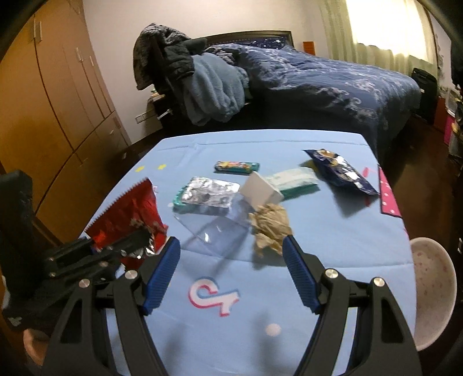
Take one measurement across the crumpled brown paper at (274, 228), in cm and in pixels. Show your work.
Real size ~ 3.8 cm
Endpoints: (254, 233), (290, 226)
Apparent size = sqrt((290 - 254)**2 + (233 - 226)**2) = 37 px
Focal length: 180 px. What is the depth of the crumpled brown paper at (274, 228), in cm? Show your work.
Depth = focal length * real size / apparent size = 180 * 3.8 / 37 = 18.5 cm
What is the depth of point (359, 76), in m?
0.496
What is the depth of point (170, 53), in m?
0.573
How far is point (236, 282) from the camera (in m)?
0.170
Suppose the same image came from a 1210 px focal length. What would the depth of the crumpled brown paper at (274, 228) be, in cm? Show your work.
Depth = focal length * real size / apparent size = 1210 * 3.8 / 37 = 124.3 cm
